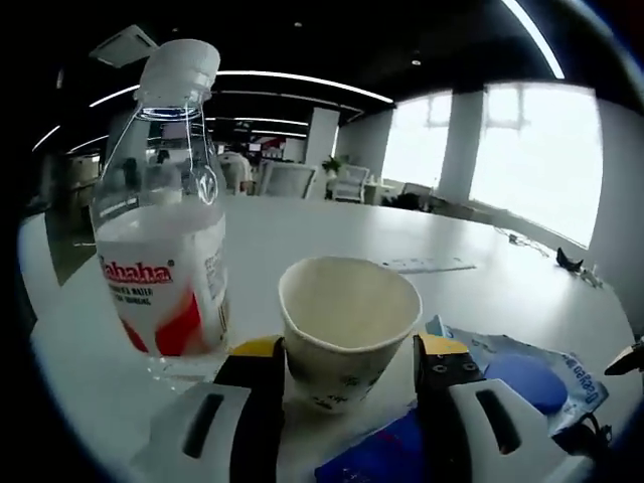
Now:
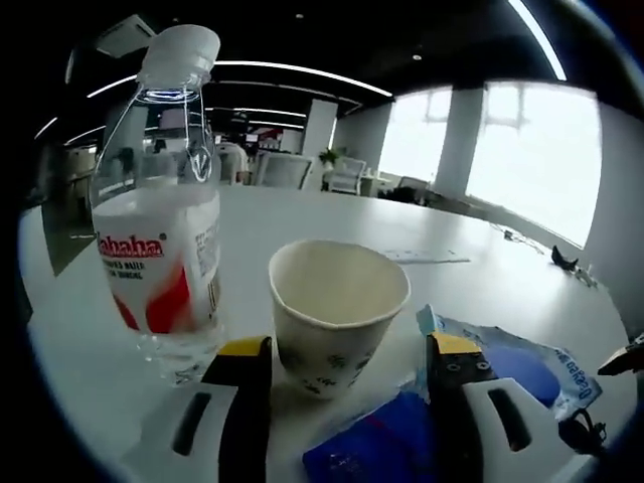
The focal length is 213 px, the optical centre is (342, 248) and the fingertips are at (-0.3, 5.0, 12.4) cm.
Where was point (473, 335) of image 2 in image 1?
[481, 344]
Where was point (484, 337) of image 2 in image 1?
[492, 346]
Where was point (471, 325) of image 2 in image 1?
[479, 335]
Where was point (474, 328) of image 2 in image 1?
[482, 337]
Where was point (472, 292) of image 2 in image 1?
[478, 298]
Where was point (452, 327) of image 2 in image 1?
[460, 338]
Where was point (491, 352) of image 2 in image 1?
[496, 360]
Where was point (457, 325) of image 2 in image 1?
[465, 335]
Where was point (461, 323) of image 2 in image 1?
[469, 333]
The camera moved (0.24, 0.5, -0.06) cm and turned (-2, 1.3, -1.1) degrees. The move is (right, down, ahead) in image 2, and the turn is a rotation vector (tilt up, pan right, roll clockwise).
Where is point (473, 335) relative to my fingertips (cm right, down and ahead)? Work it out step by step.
Same point in image 1: (481, 344)
Lens distortion: too large to triangulate
Depth by eye ≈ 15.8 cm
Right of the camera ≈ 12.1 cm
Down from the camera ≈ 8.1 cm
From the fingertips = (right, down, depth) - fingertips = (12.1, 8.1, 15.8) - (-0.3, 5.0, 12.4) = (12.4, 3.1, 3.4) cm
Between the fingers? no
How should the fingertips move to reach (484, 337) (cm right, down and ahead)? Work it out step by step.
Same point in image 1: (492, 346)
Lens distortion: too large to triangulate
Depth by eye ≈ 15.7 cm
Right of the camera ≈ 13.5 cm
Down from the camera ≈ 8.5 cm
From the fingertips = (right, down, depth) - fingertips = (13.5, 8.5, 15.7) - (-0.3, 5.0, 12.4) = (13.8, 3.5, 3.3) cm
Between the fingers? no
